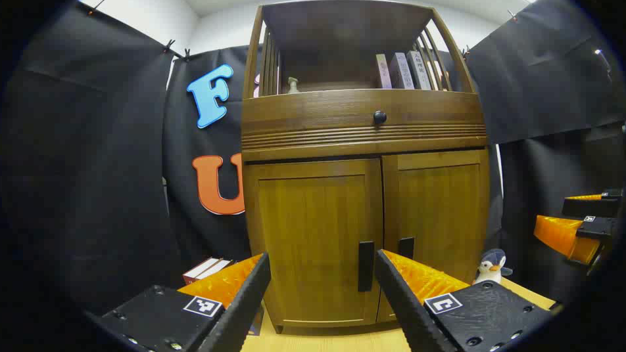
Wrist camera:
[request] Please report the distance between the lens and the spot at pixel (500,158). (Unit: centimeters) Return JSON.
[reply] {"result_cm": 77.3}
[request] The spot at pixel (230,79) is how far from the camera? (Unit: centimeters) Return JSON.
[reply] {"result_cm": 84.4}
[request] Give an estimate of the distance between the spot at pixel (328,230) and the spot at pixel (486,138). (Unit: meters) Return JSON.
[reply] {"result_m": 0.415}
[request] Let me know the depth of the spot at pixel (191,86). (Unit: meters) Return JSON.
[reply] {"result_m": 0.836}
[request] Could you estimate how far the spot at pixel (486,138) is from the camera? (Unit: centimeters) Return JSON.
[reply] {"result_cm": 34.6}
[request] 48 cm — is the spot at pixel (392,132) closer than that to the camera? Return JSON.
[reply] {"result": true}
